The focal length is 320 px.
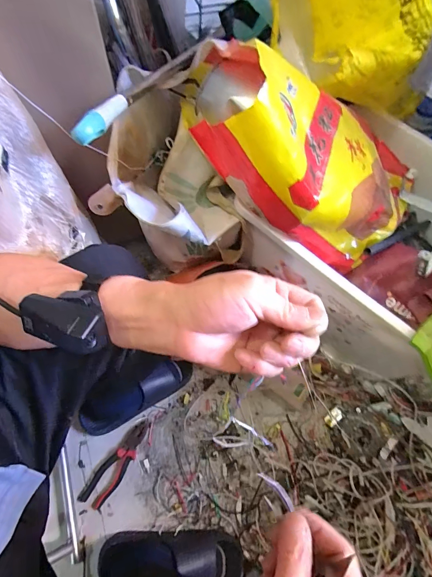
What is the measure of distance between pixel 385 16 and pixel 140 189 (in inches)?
19.89

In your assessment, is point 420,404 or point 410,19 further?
point 420,404

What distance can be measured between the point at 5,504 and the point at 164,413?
0.421 meters

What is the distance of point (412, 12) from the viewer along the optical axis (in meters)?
0.591

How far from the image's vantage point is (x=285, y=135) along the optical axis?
40.4cm

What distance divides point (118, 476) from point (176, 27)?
53.27 inches

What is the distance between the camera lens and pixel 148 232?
68.9 cm

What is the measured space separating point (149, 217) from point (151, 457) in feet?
1.710

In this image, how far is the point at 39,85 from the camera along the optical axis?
0.518 m

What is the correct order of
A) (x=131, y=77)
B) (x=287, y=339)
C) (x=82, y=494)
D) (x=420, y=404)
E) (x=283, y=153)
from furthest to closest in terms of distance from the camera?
(x=420, y=404), (x=82, y=494), (x=131, y=77), (x=283, y=153), (x=287, y=339)

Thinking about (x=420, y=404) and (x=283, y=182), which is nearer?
(x=283, y=182)

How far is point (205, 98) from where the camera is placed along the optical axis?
21.26 inches

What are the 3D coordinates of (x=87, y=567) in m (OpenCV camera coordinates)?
(-0.260, 0.564, 0.611)

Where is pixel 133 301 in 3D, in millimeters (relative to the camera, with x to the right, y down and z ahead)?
(-71, 13, 274)

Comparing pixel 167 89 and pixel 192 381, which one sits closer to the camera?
pixel 167 89

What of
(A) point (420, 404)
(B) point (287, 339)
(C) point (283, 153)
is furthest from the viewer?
(A) point (420, 404)

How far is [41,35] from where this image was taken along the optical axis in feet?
1.341

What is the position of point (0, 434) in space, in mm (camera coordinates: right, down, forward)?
(-249, 169, 352)

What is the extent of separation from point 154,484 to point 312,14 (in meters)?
0.933

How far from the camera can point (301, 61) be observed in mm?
611

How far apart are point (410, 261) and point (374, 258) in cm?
6.3

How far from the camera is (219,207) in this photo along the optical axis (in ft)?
2.145

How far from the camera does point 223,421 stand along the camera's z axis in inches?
28.80
